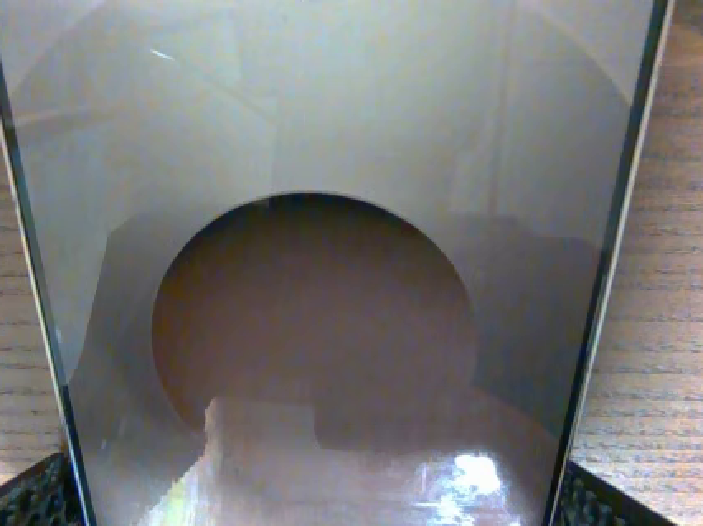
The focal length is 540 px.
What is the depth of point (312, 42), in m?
0.06
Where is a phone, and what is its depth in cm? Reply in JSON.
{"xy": [324, 173], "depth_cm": 6.9}
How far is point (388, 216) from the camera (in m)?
0.07
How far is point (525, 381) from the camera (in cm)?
8.1
